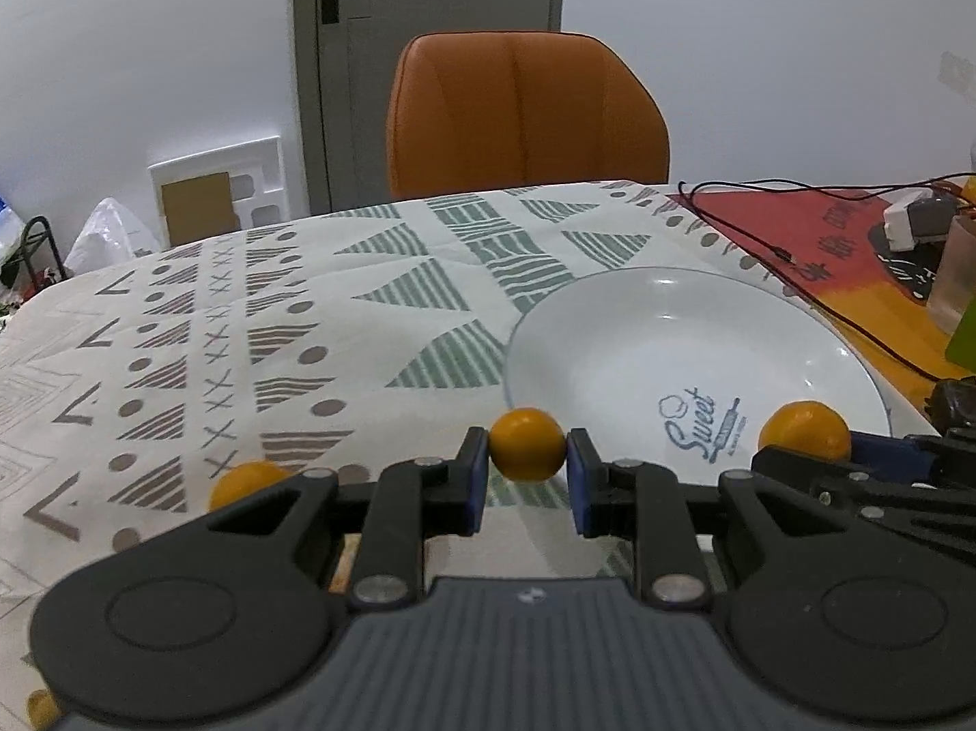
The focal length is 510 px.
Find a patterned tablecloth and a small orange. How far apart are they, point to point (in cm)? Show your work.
Patterned tablecloth: at (277, 302), depth ~ 32.9 cm
Small orange: at (526, 445), depth ~ 14.6 cm
Difference in the image plane ~ 18.5 cm
Depth difference = 32.9 - 14.6 = 18.3 cm
Total distance = sqrt(difference in the image plane**2 + depth difference**2) = sqrt(18.5**2 + 18.3**2) = 26.0 cm
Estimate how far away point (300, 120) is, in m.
1.429
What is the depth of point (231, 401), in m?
0.252
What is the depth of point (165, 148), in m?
1.261
